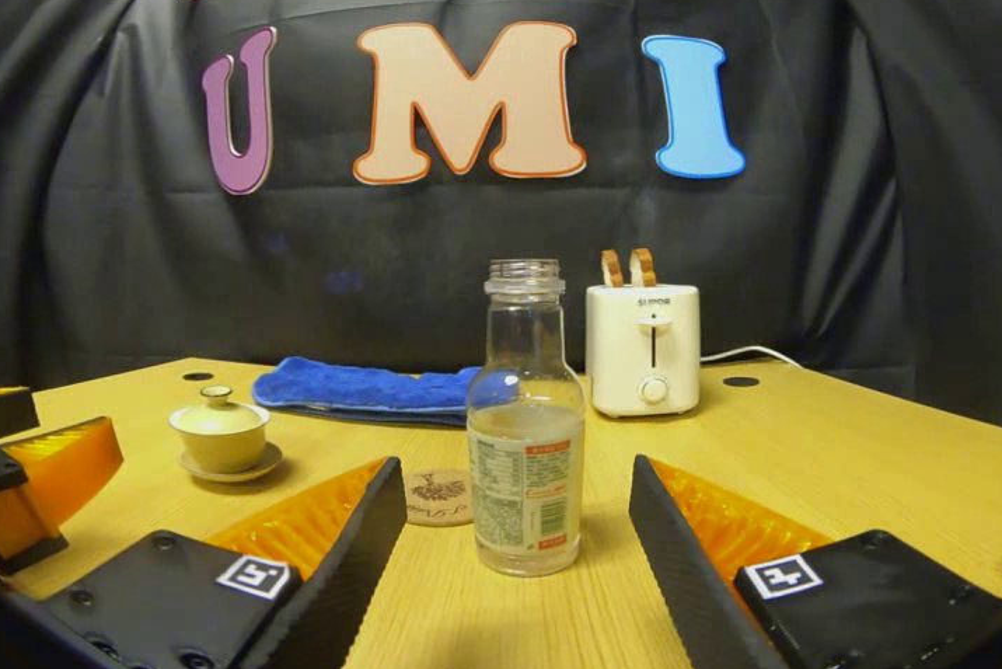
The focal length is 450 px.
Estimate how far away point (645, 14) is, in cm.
71.3
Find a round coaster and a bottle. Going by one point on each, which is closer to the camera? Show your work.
Round coaster: at (437, 490), depth: about 33.2 cm
Bottle: at (524, 396), depth: about 21.5 cm
Compare the depths: 21.5 < 33.2
Closer to the camera: bottle
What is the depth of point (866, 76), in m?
0.687
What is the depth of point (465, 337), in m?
0.748
